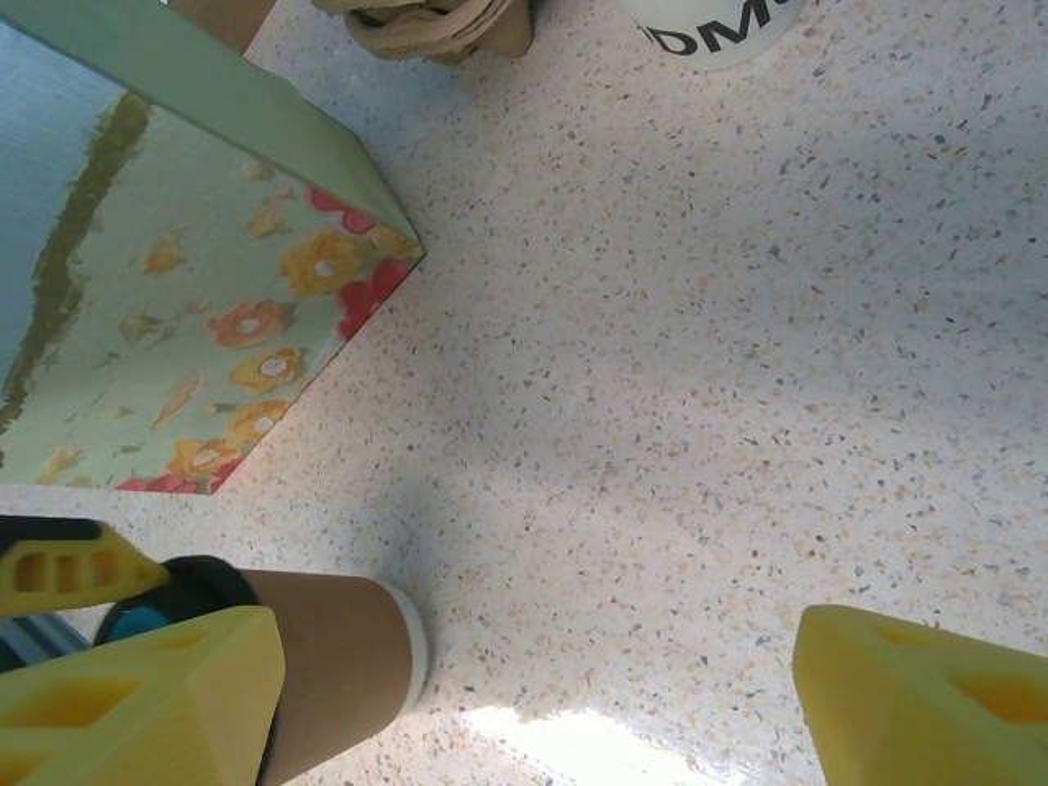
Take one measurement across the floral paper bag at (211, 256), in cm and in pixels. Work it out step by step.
Actual size ~ 24.5 cm
Edges: (211, 40), (211, 492)
Size in pixels = 492 - 40 = 452 px
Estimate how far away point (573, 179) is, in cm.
28.2
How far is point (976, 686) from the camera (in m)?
0.069
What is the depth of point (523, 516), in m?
0.267
